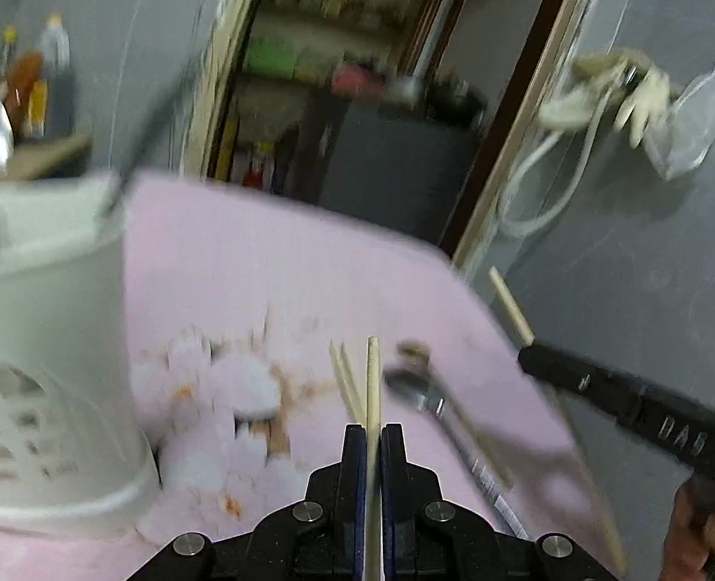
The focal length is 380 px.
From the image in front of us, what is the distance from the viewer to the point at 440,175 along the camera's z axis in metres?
1.247

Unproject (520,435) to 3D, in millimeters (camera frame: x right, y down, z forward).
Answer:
(119, 103, 244)

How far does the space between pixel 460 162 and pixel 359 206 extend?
1.266 ft

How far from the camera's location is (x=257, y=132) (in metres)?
1.806

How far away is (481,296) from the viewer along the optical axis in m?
1.053

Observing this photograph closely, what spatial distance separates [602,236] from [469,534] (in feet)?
2.784

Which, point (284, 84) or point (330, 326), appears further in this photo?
point (284, 84)

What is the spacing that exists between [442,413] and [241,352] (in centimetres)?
14.0

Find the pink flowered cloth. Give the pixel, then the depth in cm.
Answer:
(267, 269), 32.5 cm

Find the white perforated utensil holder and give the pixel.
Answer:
(13, 355)

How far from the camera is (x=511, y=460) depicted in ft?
0.721

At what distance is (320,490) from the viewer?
0.283 feet

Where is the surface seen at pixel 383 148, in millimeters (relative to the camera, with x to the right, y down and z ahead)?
(77, -447, 1134)

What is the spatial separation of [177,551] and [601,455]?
0.824 m

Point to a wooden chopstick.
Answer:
(373, 380)

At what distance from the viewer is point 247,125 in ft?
5.862

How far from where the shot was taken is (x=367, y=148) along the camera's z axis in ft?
3.670

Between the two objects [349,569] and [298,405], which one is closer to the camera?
[349,569]

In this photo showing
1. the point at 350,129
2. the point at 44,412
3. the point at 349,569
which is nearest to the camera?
the point at 349,569

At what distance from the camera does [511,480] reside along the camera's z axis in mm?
205
